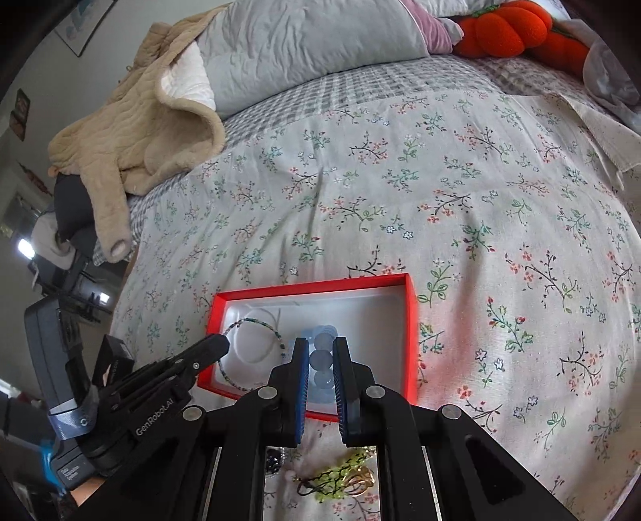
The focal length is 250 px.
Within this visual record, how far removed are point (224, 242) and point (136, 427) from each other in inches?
12.03

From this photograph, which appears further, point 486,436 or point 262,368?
point 262,368

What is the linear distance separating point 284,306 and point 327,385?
0.091 m

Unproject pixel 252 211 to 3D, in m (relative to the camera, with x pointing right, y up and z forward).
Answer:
(-0.109, 0.111, 0.369)

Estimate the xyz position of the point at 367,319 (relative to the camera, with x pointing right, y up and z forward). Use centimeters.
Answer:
(3.1, -2.5, 16.4)

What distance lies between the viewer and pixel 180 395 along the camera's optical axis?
0.117m

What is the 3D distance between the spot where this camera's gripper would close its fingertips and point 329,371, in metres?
0.013

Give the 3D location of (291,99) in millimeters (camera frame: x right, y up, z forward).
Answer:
(-67, 410, 442)

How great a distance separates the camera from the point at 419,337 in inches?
7.14

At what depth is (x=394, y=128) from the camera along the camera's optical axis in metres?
0.283

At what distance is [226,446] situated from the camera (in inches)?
2.04

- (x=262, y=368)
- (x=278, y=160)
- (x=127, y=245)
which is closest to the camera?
(x=262, y=368)

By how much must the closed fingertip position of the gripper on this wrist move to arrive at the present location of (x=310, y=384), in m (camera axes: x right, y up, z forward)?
(-0.007, -0.021, 0.000)

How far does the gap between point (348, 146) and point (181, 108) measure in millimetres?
409

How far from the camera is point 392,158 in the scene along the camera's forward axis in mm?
289

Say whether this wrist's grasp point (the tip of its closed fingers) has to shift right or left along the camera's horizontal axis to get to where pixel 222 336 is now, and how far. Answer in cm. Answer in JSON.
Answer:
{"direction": "left", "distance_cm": 8.3}

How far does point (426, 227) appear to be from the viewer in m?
0.215

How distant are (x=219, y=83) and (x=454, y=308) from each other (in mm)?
743

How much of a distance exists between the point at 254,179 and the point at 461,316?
14.39 inches

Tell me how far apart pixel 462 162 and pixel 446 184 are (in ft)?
0.169

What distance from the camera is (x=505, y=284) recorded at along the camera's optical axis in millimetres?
164

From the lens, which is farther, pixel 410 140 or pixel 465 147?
pixel 410 140

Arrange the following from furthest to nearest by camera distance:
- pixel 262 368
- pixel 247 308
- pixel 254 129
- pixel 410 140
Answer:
1. pixel 254 129
2. pixel 410 140
3. pixel 247 308
4. pixel 262 368

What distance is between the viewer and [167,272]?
1.231ft

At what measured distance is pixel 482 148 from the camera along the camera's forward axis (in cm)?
23.4

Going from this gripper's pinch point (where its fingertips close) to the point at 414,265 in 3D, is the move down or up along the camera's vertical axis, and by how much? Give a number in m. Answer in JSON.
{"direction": "up", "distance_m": 0.051}

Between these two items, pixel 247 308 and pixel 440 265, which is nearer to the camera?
pixel 440 265
